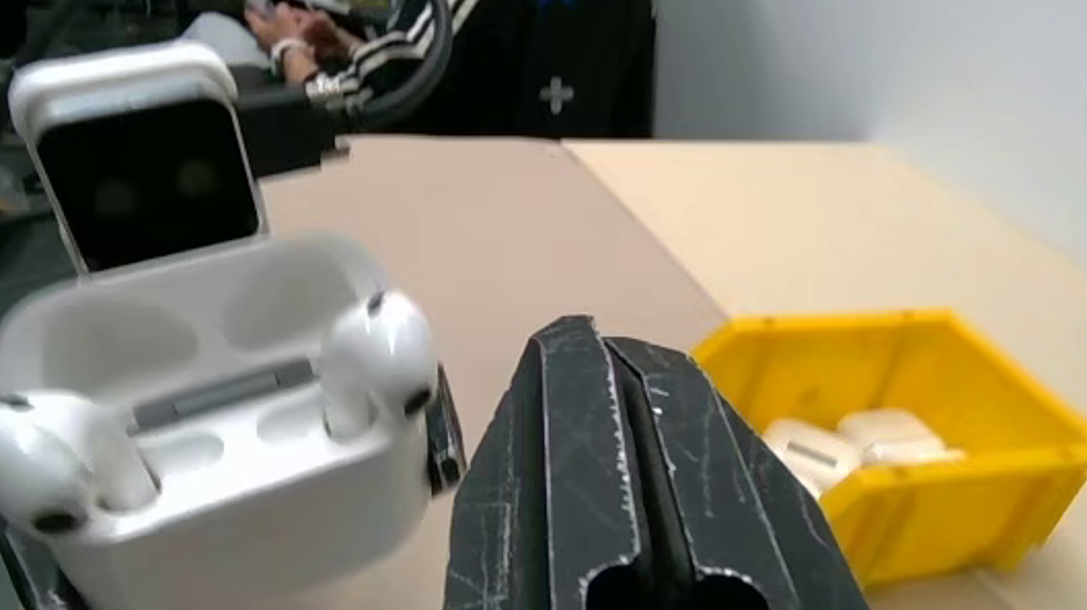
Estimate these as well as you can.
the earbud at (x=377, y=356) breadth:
19 millimetres.
